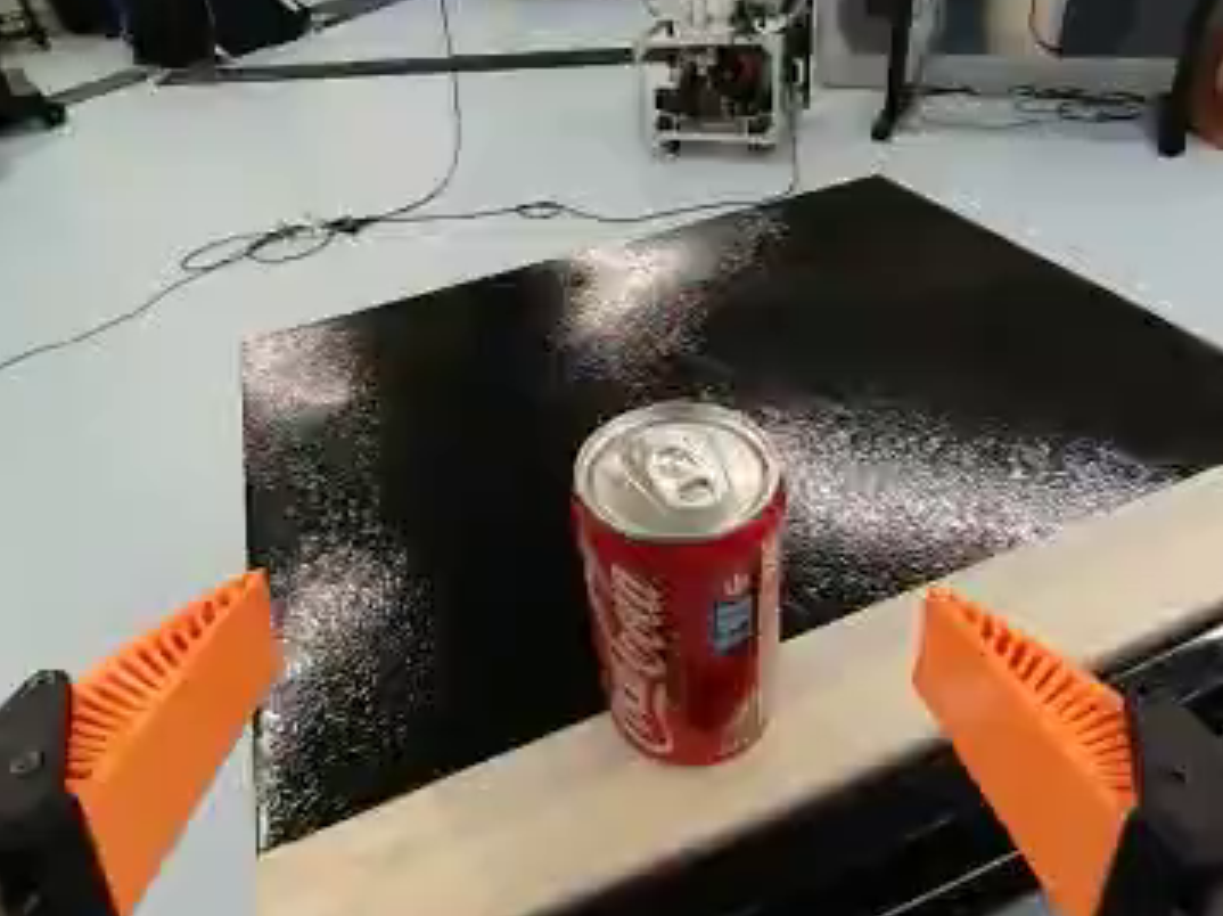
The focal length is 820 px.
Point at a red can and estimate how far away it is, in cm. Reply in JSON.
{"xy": [681, 483], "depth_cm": 22.1}
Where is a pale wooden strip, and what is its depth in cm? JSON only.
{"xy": [370, 904], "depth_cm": 23.6}
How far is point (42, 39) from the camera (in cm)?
595.7
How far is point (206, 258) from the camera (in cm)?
257.2
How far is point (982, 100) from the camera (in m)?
3.203
